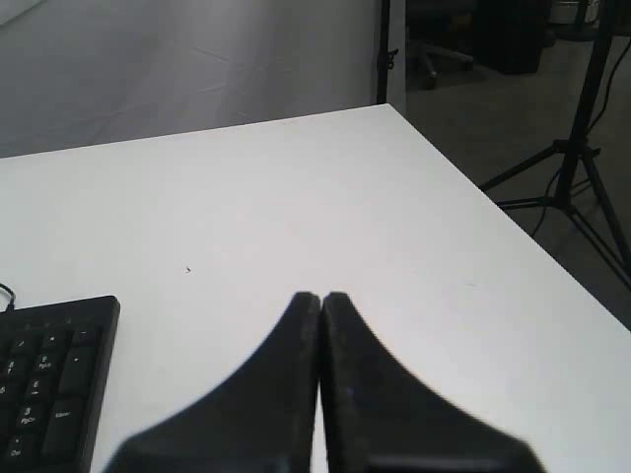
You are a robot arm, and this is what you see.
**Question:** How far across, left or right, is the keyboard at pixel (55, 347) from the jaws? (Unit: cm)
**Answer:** 17.4 centimeters to the left

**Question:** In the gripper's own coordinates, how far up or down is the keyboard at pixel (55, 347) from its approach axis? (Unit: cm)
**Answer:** 12.5 centimeters down

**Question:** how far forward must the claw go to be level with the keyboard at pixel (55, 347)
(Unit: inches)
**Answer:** roughly 7.1 inches

